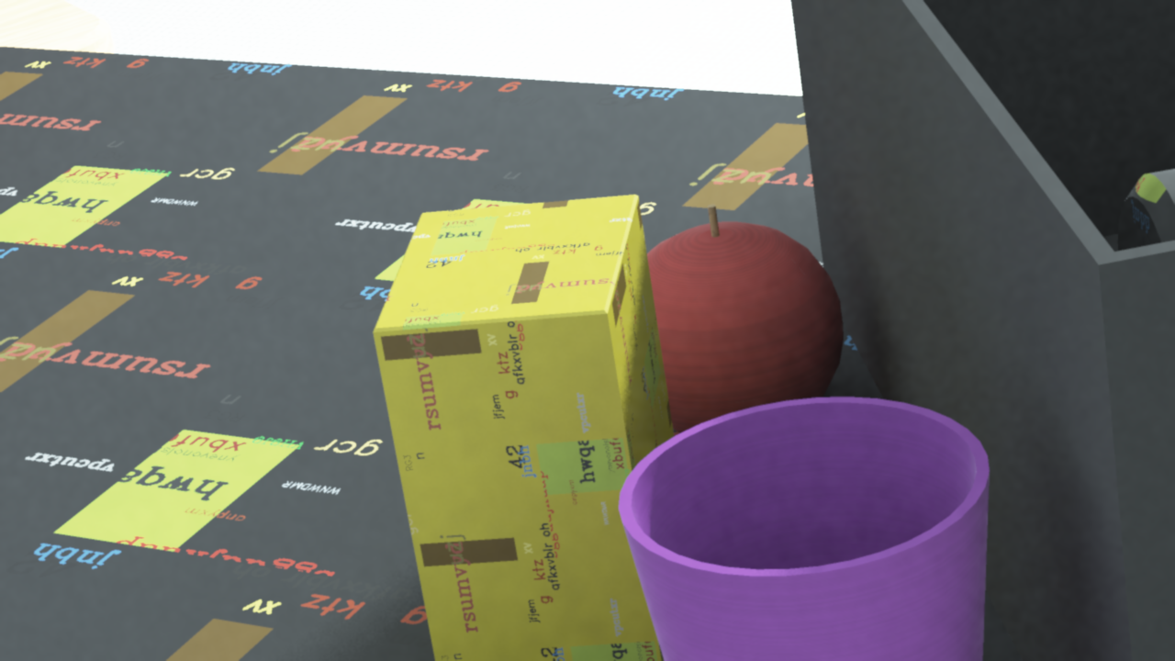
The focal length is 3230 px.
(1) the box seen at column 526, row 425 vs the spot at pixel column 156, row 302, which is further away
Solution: spot at pixel column 156, row 302
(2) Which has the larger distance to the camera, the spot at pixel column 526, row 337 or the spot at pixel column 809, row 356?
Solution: spot at pixel column 809, row 356
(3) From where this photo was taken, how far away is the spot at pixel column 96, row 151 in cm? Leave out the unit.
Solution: 135.4
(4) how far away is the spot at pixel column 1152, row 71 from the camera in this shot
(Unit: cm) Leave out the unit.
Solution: 110.1
